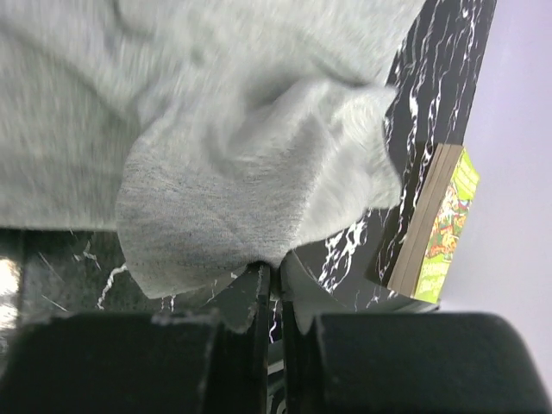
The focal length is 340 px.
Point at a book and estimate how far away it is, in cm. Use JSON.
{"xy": [415, 273], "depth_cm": 40.9}
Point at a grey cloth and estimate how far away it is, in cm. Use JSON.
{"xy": [252, 103], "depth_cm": 20.9}
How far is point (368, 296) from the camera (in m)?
0.40
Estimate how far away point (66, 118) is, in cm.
14.8
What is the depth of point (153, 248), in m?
0.15
